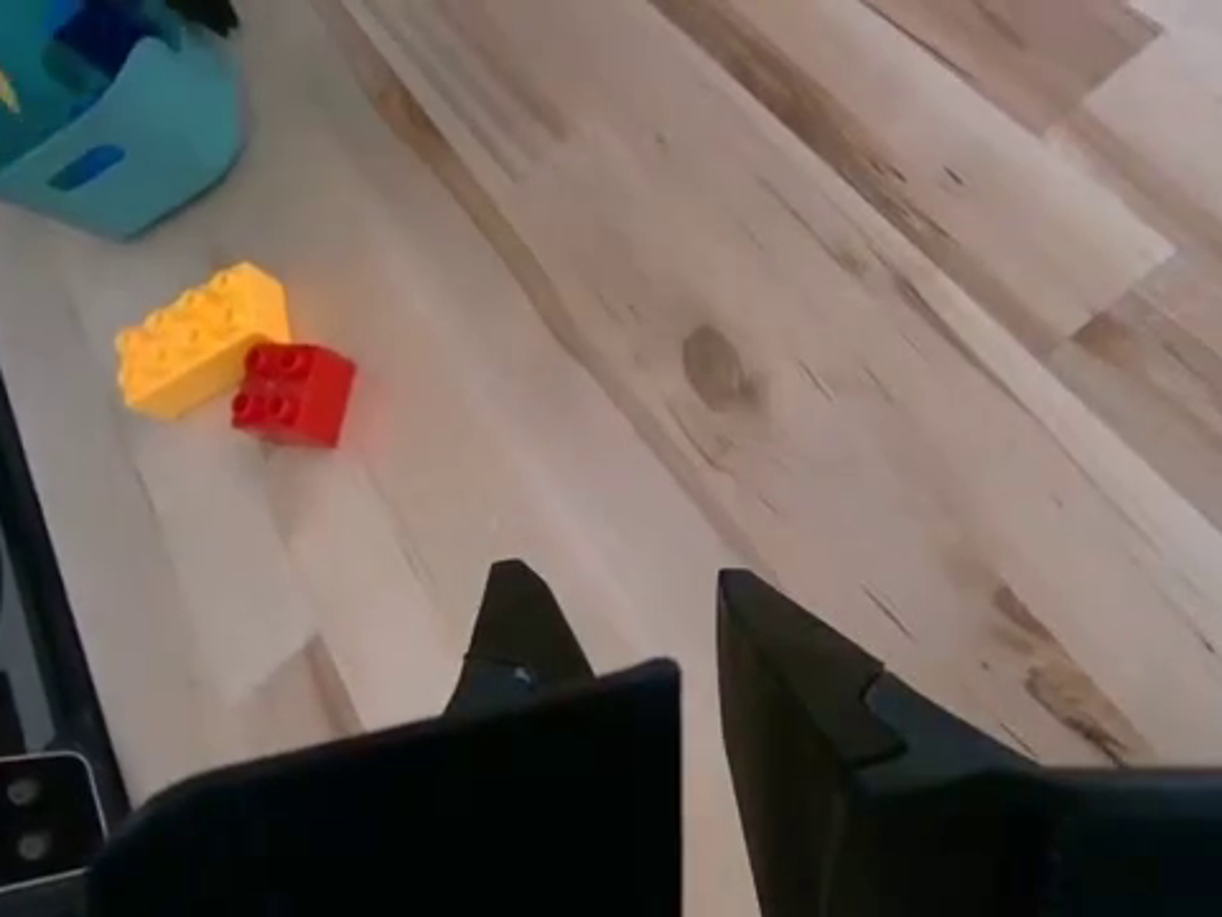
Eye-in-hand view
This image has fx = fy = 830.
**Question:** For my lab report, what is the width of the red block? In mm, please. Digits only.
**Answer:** 34

